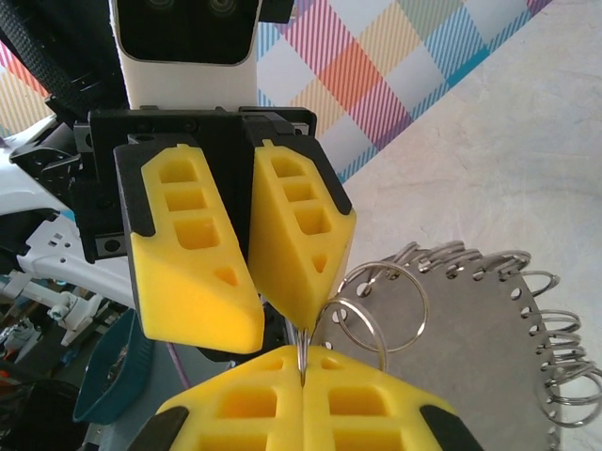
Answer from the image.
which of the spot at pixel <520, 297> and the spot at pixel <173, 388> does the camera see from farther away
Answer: spot at pixel <173, 388>
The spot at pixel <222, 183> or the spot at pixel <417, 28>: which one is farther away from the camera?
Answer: spot at pixel <417, 28>
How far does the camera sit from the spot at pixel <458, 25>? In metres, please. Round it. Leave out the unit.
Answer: 0.64
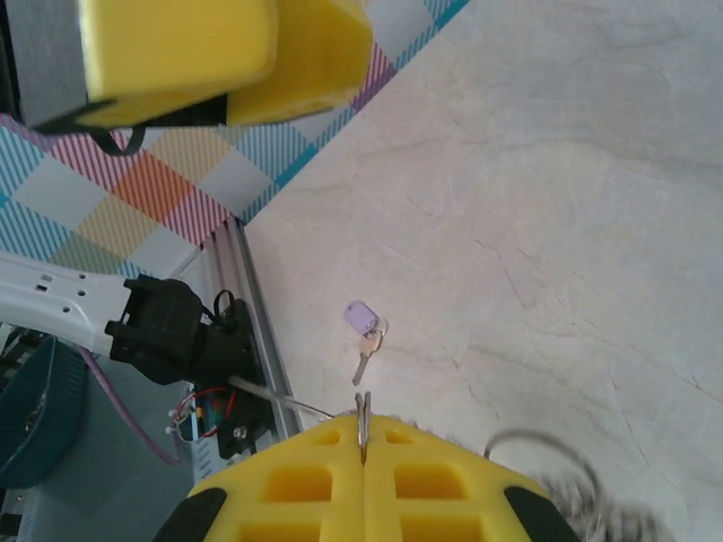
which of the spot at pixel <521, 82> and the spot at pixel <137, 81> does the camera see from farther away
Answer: spot at pixel <521, 82>
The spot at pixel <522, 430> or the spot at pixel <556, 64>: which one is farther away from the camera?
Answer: spot at pixel <556, 64>
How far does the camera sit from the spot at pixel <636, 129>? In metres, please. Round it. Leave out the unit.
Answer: 0.35
